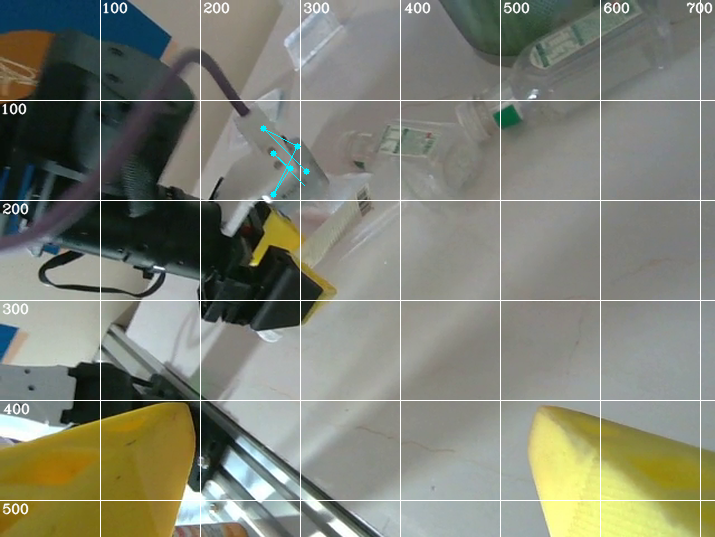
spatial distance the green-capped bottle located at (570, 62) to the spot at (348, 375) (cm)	32.6
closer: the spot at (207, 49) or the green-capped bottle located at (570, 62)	green-capped bottle located at (570, 62)
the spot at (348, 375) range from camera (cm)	42.3
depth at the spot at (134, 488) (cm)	7.1
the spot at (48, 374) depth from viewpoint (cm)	42.5
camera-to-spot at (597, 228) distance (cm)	33.2
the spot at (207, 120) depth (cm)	81.9
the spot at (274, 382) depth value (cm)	48.0
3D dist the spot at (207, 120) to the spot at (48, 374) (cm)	54.8
